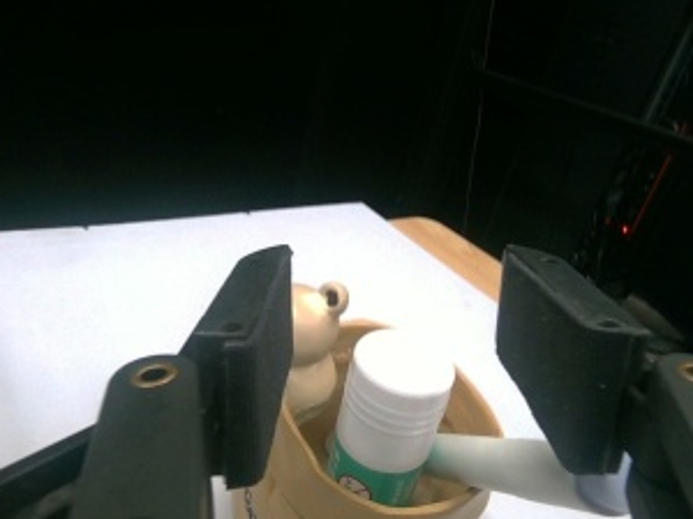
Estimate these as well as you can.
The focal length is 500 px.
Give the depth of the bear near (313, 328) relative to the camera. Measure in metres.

0.143

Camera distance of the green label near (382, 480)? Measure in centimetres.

12.7

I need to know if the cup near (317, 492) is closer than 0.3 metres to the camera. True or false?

True.

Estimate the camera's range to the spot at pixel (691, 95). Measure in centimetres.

162.9

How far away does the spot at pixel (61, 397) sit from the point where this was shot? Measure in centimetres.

22.2

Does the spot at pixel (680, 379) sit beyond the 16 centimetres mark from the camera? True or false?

False.

